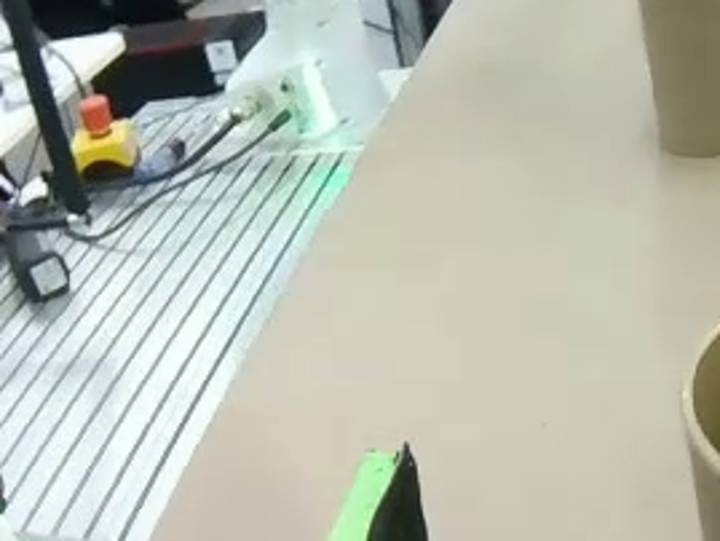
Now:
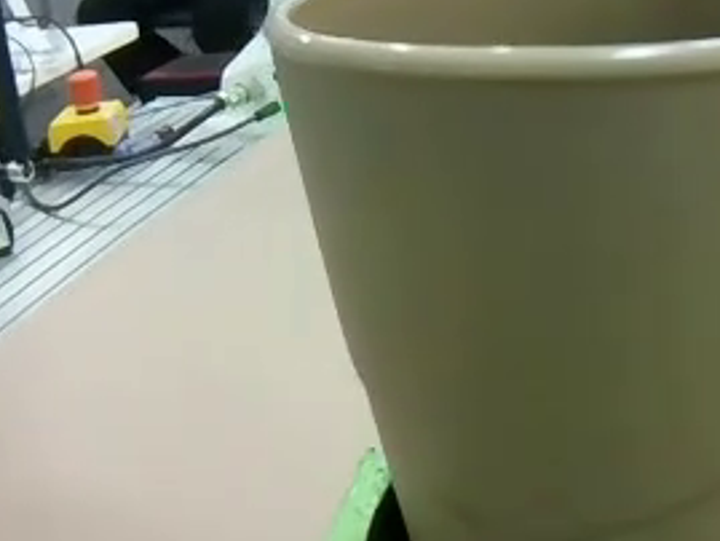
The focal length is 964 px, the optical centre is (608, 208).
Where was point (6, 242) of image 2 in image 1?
[63, 281]
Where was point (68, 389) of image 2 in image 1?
[304, 468]
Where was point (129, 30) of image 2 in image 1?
[114, 43]
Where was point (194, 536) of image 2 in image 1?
out of view
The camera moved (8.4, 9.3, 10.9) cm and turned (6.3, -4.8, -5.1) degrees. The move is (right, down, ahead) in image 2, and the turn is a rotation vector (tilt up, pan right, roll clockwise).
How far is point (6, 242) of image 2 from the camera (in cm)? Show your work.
In image 1: (63, 281)
Lens distortion: too large to triangulate
Depth ≈ 79.5 cm
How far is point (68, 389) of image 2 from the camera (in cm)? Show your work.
In image 1: (304, 468)
Lens distortion: too large to triangulate
Depth ≈ 32.6 cm
